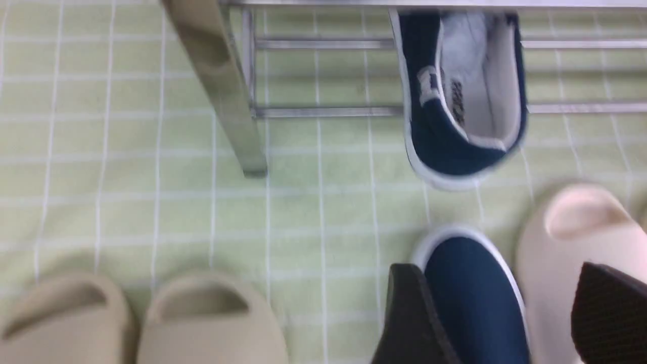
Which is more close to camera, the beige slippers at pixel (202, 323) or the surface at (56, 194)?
Looks like the beige slippers at pixel (202, 323).

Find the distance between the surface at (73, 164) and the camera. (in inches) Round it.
About 16 inches from the camera.

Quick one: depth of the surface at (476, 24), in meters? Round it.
I'd estimate 0.32 meters.

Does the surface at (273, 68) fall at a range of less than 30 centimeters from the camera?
No.

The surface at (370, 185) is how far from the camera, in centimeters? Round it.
Somewhere near 42 centimeters.

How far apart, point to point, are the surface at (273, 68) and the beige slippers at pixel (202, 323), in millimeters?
Around 242 millimeters.

